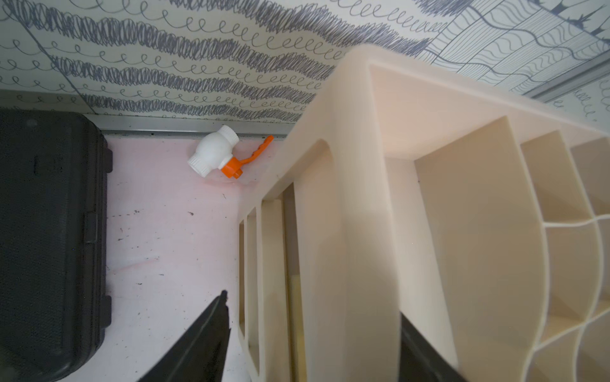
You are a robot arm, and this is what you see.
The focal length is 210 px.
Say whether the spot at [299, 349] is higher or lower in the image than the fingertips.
lower
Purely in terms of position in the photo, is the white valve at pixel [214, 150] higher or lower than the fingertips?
higher
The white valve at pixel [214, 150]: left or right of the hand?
left
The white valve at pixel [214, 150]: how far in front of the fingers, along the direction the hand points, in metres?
0.218
